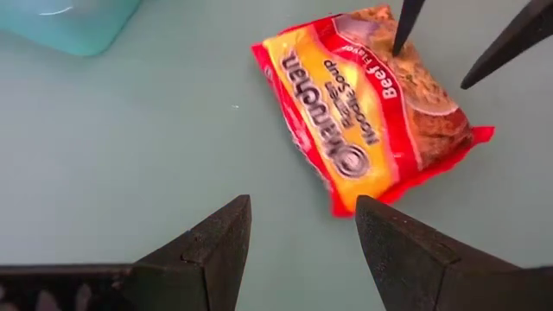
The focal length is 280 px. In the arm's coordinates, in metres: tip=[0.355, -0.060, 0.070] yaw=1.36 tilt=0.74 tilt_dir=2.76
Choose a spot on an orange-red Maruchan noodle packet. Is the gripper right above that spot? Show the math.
Orange-red Maruchan noodle packet: at (383, 132)
Going straight down, the gripper lands at: (279, 229)
Offset right in the picture ≈ 0.058 m
Offset up in the picture ≈ 0.053 m
Picture right, in the arm's axes = (cos(yaw), sin(yaw)) = (cos(1.36), sin(1.36)) = (0.209, 0.978)
Picture up, in the arm's axes = (-sin(yaw), cos(yaw)) = (-0.978, 0.209)
Move = offset right · picture right + offset up · picture up = 0.058 · (0.209, 0.978) + 0.053 · (-0.978, 0.209) = (-0.040, 0.068) m
New position = tip + move = (0.355, -0.060) + (-0.040, 0.068) = (0.315, 0.008) m
Length of the move = √((-0.040)² + 0.068²) = 0.079 m
Lined up (within 0.02 m)? 0.079 ≥ 0.02, so no
